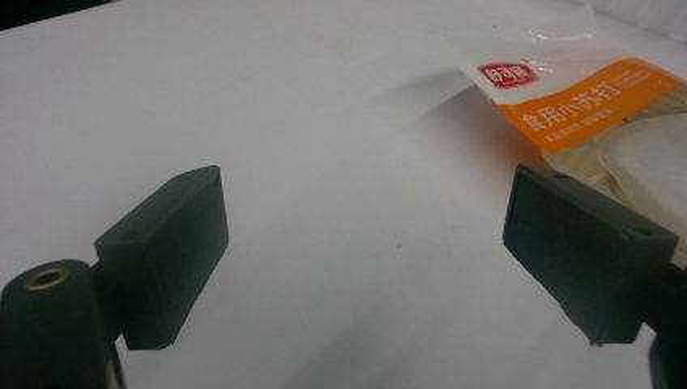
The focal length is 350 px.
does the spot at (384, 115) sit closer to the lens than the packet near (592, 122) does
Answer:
no
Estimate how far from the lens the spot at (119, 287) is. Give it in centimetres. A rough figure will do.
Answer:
The spot at (119, 287) sits about 7 cm away.
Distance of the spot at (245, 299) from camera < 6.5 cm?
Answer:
no
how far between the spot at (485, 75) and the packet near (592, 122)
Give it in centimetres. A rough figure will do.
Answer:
Estimated: 6 cm.
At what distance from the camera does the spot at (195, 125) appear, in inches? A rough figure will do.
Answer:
Depth: 9 in.
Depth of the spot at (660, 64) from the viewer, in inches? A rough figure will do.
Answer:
Roughly 11 in from the viewpoint.
